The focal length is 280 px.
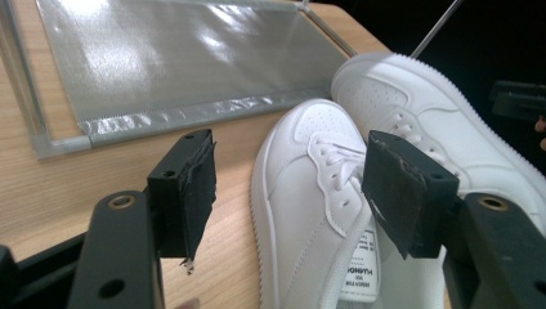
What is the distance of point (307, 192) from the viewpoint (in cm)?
18.9

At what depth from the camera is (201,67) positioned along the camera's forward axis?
33.7 cm

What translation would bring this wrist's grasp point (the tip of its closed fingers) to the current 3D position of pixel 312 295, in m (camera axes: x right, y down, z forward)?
(0.010, 0.068, 0.027)

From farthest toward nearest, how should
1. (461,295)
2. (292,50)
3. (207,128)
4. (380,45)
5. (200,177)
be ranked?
(380,45)
(292,50)
(207,128)
(200,177)
(461,295)

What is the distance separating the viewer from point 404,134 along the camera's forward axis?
0.30m

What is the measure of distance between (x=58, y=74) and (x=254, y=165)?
0.657 feet

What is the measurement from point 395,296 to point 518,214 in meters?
0.14

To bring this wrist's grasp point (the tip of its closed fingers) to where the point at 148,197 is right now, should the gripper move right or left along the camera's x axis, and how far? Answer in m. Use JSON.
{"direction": "left", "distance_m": 0.044}

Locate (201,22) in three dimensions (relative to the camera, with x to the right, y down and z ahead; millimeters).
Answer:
(-103, -190, 400)

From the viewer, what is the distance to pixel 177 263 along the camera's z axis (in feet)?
0.64

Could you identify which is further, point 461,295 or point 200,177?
point 200,177

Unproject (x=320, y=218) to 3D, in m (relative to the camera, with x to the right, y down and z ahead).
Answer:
(0.026, 0.036, 0.158)

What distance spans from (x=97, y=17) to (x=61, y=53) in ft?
0.27

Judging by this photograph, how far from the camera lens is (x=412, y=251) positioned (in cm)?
8.1

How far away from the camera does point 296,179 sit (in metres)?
0.20

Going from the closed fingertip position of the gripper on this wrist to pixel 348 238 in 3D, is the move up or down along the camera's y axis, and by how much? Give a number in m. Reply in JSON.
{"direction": "down", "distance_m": 0.040}

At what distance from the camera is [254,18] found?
0.47 metres

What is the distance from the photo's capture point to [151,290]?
0.05m

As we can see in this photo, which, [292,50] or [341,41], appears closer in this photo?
[292,50]

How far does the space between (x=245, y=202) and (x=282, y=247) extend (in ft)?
0.24

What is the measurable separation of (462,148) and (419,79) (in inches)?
3.39

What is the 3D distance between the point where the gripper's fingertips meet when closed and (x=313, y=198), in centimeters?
7.2

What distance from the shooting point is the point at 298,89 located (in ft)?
1.25

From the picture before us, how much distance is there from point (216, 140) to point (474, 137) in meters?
0.26

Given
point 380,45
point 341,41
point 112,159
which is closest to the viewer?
point 112,159

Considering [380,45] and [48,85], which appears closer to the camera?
[48,85]

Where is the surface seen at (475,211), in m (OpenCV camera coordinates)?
(0.048, 0.013, 0.065)
